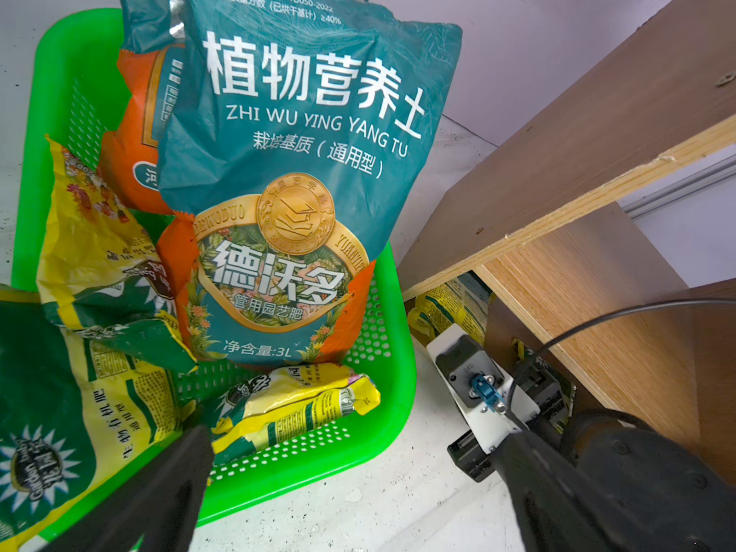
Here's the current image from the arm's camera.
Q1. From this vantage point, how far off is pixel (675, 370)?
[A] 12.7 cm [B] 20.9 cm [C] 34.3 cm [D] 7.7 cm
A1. [C]

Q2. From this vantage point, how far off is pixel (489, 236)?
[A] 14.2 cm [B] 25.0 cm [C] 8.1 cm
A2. [B]

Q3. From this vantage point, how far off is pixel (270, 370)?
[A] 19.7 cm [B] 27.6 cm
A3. [B]

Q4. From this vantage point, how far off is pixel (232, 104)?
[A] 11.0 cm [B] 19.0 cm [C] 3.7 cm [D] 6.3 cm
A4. [B]

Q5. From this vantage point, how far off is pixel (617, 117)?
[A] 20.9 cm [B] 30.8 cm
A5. [A]

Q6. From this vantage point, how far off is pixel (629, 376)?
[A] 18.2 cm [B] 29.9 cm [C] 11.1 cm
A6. [B]

